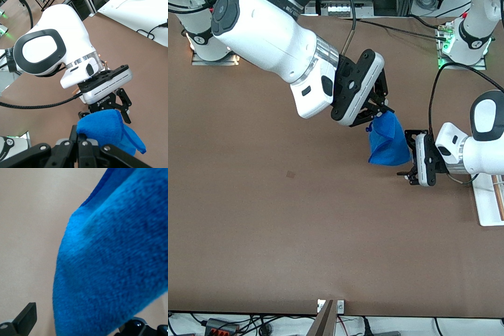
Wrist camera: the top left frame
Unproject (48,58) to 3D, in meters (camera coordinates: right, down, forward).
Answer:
(-0.075, -0.054, 0.291)

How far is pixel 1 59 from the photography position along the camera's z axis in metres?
0.31

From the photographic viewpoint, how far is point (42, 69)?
29.4cm

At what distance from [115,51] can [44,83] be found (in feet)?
1.83

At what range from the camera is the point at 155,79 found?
633 millimetres

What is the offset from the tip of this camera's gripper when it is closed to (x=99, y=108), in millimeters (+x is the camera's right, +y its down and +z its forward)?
(41, -5, 148)

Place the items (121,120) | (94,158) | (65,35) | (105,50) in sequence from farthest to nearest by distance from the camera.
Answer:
(105,50)
(65,35)
(121,120)
(94,158)

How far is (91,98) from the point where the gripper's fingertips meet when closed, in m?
0.13

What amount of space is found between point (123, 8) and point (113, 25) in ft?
0.56

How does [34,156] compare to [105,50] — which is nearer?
[34,156]

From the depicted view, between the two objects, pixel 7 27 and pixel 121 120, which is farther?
pixel 7 27

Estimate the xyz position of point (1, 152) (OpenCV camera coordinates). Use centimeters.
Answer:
(-40.4, 33.7, 67.5)

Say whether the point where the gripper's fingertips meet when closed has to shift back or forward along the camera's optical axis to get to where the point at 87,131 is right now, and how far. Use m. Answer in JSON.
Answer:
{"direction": "back", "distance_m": 0.022}

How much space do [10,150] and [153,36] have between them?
99.2 centimetres

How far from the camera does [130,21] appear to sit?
0.91 m

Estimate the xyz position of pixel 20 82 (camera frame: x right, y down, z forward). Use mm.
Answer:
(-558, -17, 1202)

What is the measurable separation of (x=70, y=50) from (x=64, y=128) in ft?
1.78

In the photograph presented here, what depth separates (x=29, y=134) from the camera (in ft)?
2.78

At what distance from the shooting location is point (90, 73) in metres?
0.30

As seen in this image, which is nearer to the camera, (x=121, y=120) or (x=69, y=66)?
(x=121, y=120)

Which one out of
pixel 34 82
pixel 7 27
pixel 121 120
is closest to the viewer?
pixel 121 120

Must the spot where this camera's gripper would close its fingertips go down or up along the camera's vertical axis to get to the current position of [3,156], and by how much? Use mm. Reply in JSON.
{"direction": "down", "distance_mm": 297}

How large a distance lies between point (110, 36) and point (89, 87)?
0.73 metres

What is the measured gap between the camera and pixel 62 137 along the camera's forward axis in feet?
2.37

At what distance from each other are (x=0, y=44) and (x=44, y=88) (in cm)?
149.0

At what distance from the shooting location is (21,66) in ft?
0.94

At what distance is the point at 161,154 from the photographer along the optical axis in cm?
48.4
